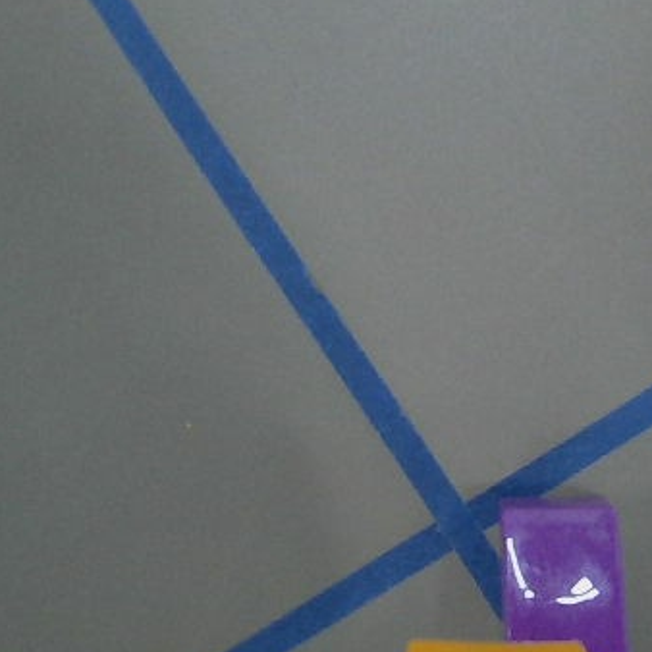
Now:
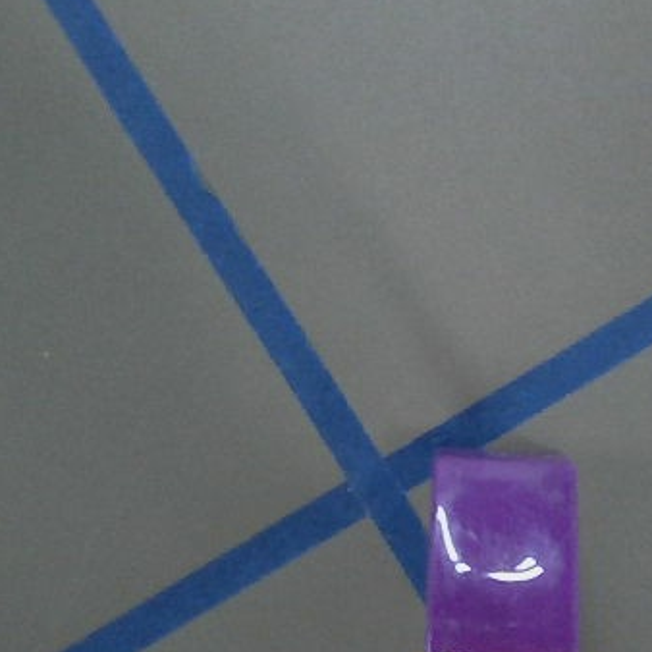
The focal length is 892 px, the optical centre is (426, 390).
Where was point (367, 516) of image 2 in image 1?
[453, 550]
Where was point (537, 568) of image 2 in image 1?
[591, 592]
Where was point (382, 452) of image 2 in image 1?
[464, 498]
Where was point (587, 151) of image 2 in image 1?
[625, 251]
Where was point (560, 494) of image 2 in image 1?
[605, 534]
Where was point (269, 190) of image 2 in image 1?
[367, 288]
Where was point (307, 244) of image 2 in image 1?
[399, 331]
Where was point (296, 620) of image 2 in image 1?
[396, 637]
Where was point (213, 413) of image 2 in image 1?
[325, 470]
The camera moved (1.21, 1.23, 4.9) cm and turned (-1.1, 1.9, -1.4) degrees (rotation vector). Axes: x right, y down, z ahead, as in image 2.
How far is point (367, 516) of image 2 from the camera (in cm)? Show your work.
Same point in image 1: (453, 550)
Lens distortion: small
Without the rotation = (453, 550) rotated by (1.1, -1.9, 1.4) degrees = (420, 533)
Disparity in x = 420 - 367 = 53 px
Pixels from centre = 420 - 426 = -6 px
Depth = (focal length · move right - pixels from centre · move ahead) / disparity = (892 · 1.21 - (-6) · 4.9) / 53 = (1079.32 - (-29.4)) / 53 = 1108.72 / 53 = 20.9 cm
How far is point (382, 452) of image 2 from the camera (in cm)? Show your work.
Same point in image 1: (464, 498)
Lens distortion: small
Without the rotation = (464, 498) rotated by (1.1, -1.9, 1.4) degrees = (432, 481)
Disparity in x = 432 - 382 = 50 px
Pixels from centre = 432 - 426 = 6 px
Depth = (focal length · move right - pixels from centre · move ahead) / disparity = (892 · 1.21 - 6 · 4.9) / 50 = (1079.32 - 29.4) / 50 = 1049.92 / 50 = 21.0 cm
